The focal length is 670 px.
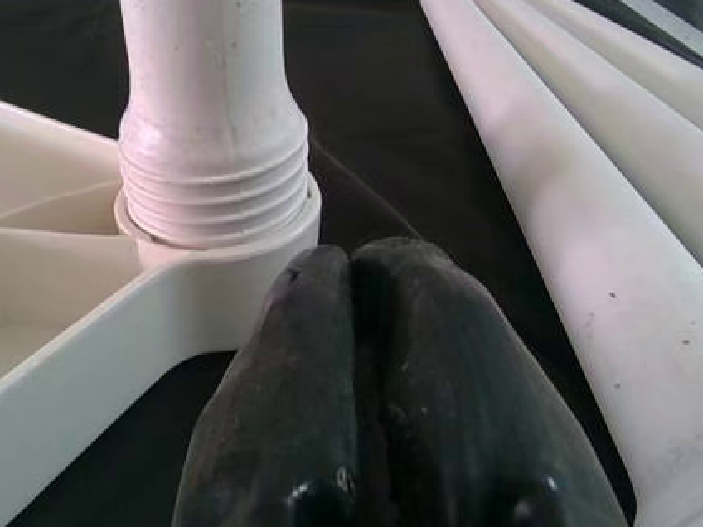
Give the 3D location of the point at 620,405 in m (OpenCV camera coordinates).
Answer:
(0.049, 0.026, 0.128)

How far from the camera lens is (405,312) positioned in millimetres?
74

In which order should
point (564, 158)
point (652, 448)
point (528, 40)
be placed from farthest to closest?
1. point (528, 40)
2. point (564, 158)
3. point (652, 448)

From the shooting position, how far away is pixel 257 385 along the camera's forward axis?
0.064m

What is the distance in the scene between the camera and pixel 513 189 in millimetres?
199

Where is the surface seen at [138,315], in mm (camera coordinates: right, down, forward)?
(-44, 11, 136)

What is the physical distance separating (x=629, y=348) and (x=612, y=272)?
21mm

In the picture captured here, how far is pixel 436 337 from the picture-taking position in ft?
0.226

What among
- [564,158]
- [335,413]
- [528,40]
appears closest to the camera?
[335,413]

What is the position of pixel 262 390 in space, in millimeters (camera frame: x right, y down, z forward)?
(-8, 12, 63)

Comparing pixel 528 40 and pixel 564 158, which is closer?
pixel 564 158

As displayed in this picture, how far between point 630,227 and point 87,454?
0.128 m

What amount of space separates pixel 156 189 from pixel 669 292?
10.6 cm

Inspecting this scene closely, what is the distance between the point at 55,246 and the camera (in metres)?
0.149

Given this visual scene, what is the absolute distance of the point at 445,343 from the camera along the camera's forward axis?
6.8 cm

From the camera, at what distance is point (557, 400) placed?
2.72 inches

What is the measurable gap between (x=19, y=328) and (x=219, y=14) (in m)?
0.094

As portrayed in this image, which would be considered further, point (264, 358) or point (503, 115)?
point (503, 115)

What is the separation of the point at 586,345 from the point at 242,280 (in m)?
0.074

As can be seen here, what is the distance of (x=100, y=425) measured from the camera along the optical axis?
13.8cm

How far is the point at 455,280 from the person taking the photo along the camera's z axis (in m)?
0.077

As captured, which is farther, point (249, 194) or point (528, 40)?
point (528, 40)

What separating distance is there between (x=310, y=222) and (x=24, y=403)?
0.235 ft
